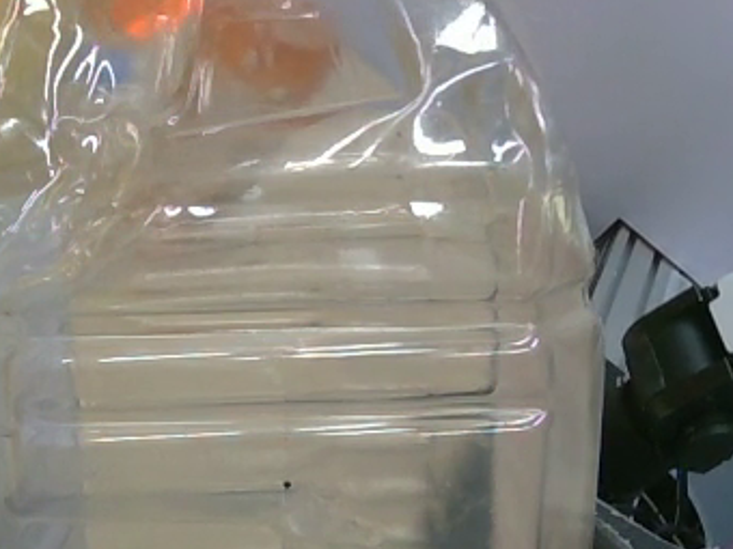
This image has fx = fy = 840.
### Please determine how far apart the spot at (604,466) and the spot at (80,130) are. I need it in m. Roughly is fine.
~0.49m

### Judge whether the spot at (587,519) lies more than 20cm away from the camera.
no

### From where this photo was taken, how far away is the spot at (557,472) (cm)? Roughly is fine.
~9cm

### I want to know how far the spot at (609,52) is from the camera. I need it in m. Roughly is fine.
~0.72m

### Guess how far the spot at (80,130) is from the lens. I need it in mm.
~92mm

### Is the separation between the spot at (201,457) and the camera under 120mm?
yes

